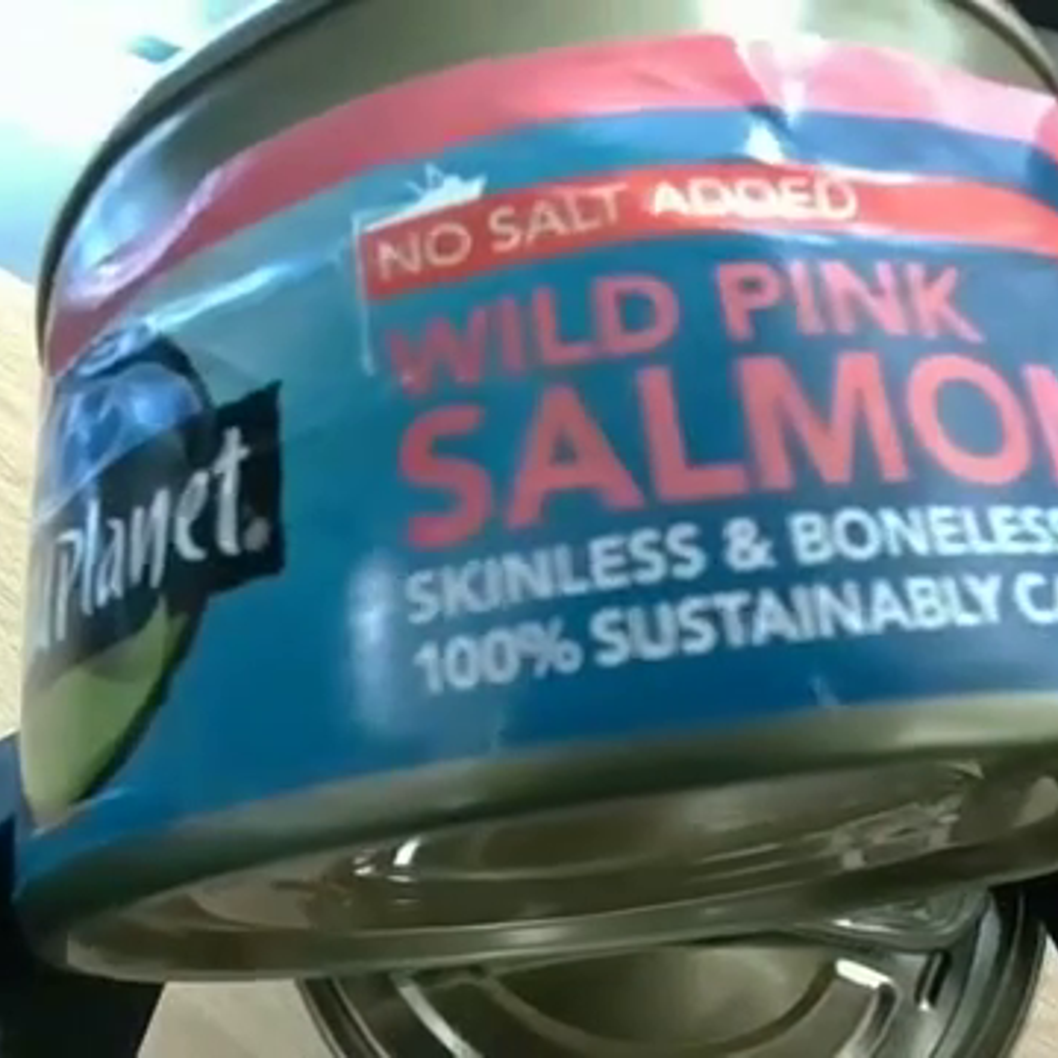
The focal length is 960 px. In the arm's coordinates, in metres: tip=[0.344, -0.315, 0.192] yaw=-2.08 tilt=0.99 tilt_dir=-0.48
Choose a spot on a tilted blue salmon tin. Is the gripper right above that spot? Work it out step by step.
Tilted blue salmon tin: at (656, 501)
Going straight down, the gripper lands at: (625, 688)
Offset right in the picture ≈ -0.001 m
Offset up in the picture ≈ -0.019 m (measured parallel to the ground, though from here the point appears above the landing spot)
Picture right, in the arm's axes = (cos(yaw), sin(yaw)) = (cos(-2.08), sin(-2.08)) = (-0.487, -0.873)
Picture up, in the arm's axes = (-sin(yaw), cos(yaw)) = (0.873, -0.487)
Move = offset right · picture right + offset up · picture up = -0.001 · (-0.487, -0.873) + (-0.019) · (0.873, -0.487) = (-0.016, 0.010) m
New position = tip + move = (0.344, -0.315) + (-0.016, 0.010) = (0.328, -0.305) m
Distance to move = √((-0.016)² + 0.010²) = 0.019 m
Lined up (within 0.02 m)? 0.019 < 0.02, so yes
